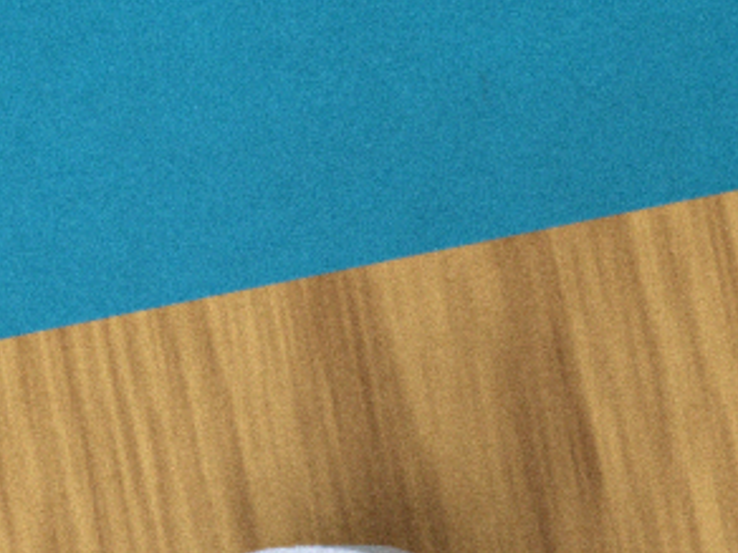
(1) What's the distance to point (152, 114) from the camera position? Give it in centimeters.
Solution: About 22.6 cm.
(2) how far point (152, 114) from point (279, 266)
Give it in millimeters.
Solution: About 52 mm.
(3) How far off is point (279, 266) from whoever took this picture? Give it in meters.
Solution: About 0.215 m.
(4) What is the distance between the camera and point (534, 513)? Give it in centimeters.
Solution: About 19.6 cm.
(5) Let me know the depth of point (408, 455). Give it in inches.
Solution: About 8.0 in.
